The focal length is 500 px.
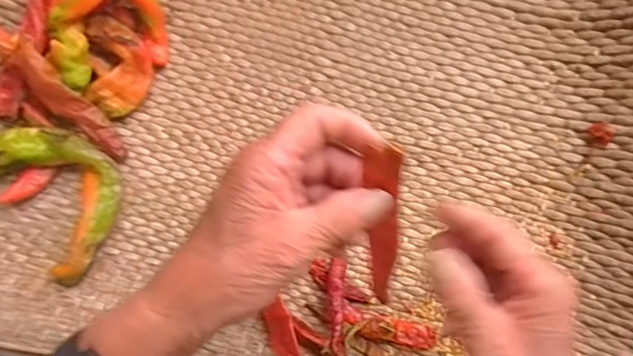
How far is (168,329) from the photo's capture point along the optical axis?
22.5 centimetres

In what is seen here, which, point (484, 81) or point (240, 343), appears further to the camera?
point (484, 81)

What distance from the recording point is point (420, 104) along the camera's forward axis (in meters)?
0.40

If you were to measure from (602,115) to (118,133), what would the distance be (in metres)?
0.37

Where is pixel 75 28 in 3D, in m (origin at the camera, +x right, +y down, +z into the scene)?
(-0.171, -0.106, 0.397)

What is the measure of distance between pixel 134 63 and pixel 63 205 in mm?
119

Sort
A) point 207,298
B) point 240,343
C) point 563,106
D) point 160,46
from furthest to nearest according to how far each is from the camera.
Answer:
point 160,46 → point 563,106 → point 240,343 → point 207,298

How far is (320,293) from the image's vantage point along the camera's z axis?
0.37 metres

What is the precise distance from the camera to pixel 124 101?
16.09 inches

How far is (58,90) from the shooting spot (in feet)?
1.23

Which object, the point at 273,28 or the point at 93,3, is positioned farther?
the point at 273,28

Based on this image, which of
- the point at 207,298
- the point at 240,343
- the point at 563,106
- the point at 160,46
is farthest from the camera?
the point at 160,46

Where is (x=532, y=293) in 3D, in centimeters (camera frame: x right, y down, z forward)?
(10.6, 5.7, 22.8)

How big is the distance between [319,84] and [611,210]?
244 millimetres

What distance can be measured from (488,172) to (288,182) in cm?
20.1

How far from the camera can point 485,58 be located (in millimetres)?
402

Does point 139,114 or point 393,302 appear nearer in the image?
point 393,302

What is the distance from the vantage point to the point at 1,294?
1.206 ft

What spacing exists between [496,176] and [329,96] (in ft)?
0.48

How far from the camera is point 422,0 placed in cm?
41.8

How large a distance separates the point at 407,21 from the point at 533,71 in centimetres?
11.2

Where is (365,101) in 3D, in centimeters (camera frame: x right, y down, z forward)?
(4.0, -6.1, 40.1)

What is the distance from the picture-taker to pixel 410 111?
0.40 m
